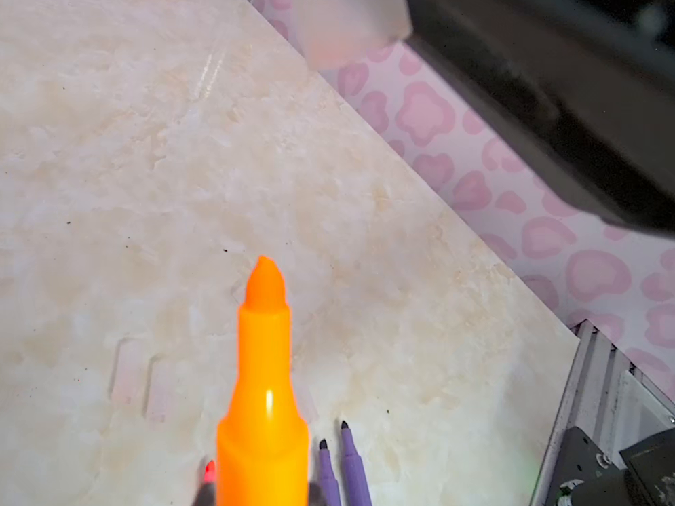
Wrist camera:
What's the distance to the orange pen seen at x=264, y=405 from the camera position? 6.7 centimetres
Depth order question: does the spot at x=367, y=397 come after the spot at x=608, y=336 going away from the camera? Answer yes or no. no
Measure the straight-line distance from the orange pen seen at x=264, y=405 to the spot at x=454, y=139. 68.8 centimetres
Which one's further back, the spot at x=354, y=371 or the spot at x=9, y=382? the spot at x=354, y=371
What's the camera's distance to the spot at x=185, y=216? 39.3 centimetres
